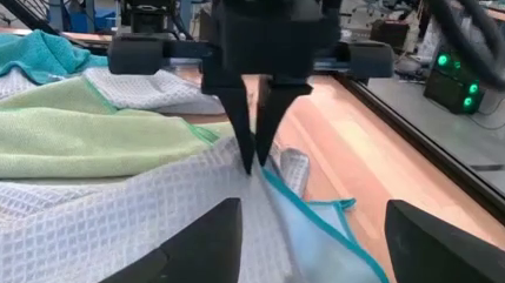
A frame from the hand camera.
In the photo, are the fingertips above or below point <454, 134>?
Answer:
below
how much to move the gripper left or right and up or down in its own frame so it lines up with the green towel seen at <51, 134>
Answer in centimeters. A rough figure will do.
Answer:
25cm to the left and 6cm down
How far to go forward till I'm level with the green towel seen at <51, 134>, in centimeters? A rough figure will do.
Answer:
29cm
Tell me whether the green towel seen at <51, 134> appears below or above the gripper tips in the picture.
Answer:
above
